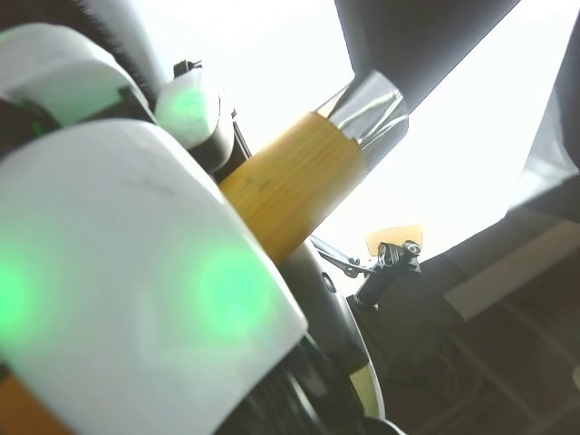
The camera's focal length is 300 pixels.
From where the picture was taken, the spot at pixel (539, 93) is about 0.45 metres away.
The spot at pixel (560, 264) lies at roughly 1.76 metres from the camera.
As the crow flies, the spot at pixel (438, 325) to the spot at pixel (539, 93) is 1.76 metres.
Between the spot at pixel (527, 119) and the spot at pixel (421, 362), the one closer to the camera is the spot at pixel (527, 119).
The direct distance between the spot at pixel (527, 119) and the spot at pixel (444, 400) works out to 1.83 metres.
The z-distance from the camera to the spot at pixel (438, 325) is 1.95 metres.
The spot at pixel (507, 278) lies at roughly 1.79 metres from the camera.
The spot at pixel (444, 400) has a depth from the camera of 1.81 metres.
